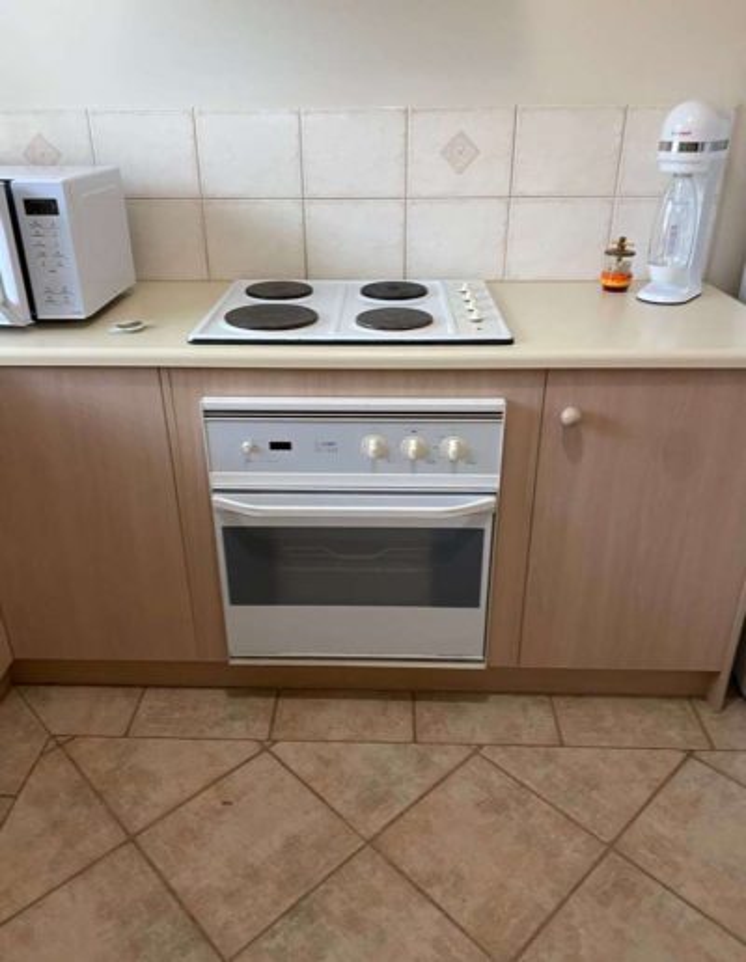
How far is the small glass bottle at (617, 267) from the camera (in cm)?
170.5
